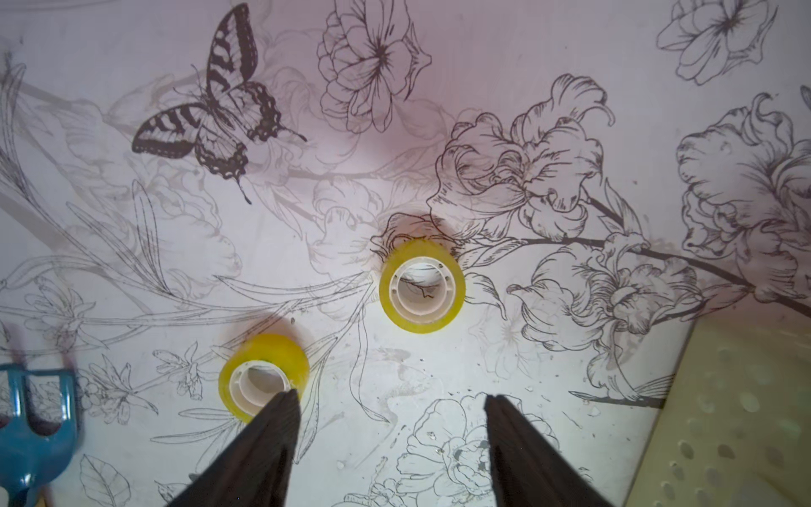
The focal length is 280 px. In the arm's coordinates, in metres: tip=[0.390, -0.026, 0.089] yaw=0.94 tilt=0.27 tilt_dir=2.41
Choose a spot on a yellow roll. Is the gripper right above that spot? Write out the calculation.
Yellow roll: at (421, 286)
Spot straight below the gripper: (388, 325)
Offset right in the picture ≈ 0.020 m
Offset up in the picture ≈ 0.016 m
Picture right, in the arm's axes = (cos(yaw), sin(yaw)) = (cos(0.94), sin(0.94)) = (0.590, 0.808)
Picture up, in the arm's axes = (-sin(yaw), cos(yaw)) = (-0.808, 0.590)
Move = offset right × picture right + offset up × picture up = 0.020 × (0.590, 0.808) + 0.016 × (-0.808, 0.590) = (-0.001, 0.026) m
Target = tip + move = (0.390, -0.026) + (-0.001, 0.026) = (0.389, 0.000) m
Length of the move = √((-0.001)² + 0.026²) = 0.026 m
Lined up (within 0.02 m)? 0.026 ≥ 0.02, so no
